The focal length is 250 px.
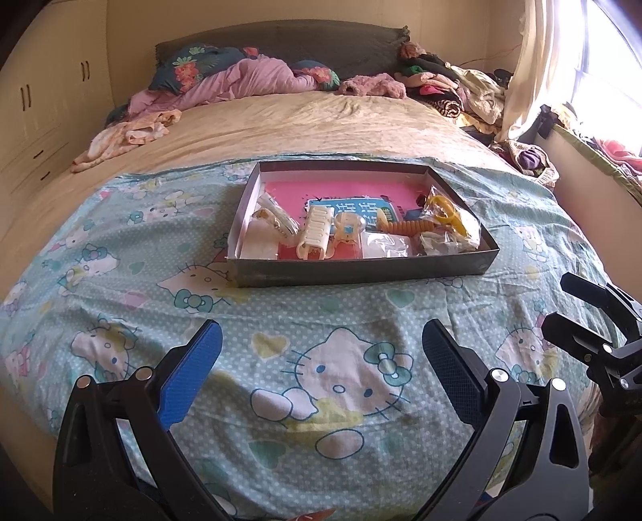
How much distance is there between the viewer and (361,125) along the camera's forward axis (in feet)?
2.249

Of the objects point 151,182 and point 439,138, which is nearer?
point 151,182

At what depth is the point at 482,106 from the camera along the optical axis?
1.194m

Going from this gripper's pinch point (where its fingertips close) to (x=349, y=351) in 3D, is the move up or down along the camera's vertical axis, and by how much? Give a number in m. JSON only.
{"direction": "down", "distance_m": 0.046}

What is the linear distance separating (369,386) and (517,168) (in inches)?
65.16

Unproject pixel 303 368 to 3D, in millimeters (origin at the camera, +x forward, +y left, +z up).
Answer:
(184, 13, -91)

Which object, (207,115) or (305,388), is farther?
(207,115)

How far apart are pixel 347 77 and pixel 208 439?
6.993ft

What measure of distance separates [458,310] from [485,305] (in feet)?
0.139

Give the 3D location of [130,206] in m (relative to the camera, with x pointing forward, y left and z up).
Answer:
(0.341, 0.341, 0.089)

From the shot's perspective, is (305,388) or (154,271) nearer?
(305,388)

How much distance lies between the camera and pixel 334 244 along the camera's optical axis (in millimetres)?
279

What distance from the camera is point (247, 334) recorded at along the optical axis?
0.659 ft

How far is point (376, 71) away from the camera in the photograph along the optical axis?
1.543 meters

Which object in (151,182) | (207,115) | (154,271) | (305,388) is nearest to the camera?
(305,388)

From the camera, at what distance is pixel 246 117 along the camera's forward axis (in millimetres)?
777

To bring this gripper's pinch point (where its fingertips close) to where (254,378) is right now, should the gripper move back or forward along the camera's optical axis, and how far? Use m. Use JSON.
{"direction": "forward", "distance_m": 0.041}

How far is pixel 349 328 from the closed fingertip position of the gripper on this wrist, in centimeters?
9.0

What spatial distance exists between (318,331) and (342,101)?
1.114 m

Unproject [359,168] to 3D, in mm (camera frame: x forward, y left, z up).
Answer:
(391, -64, 145)

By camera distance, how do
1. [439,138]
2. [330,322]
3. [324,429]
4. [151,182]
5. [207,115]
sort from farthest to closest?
[207,115] → [439,138] → [151,182] → [330,322] → [324,429]

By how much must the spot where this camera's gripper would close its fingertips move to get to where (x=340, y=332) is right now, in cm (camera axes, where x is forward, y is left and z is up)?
(7.9, -1.7, -3.2)

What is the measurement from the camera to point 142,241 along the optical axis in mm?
280

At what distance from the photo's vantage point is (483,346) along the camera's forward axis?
0.652 ft

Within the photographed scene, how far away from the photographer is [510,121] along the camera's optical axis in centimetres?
113.1

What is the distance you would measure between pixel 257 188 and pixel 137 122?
89.0cm

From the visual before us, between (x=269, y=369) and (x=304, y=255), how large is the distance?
0.363 ft
